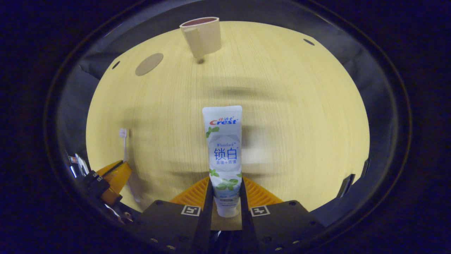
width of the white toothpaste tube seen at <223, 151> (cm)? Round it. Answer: 3 centimetres
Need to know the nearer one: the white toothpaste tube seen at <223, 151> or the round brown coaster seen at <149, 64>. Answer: The white toothpaste tube
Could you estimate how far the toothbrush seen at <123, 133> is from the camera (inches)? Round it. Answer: 6 inches
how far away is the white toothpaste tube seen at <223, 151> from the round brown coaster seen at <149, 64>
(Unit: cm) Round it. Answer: 29 centimetres
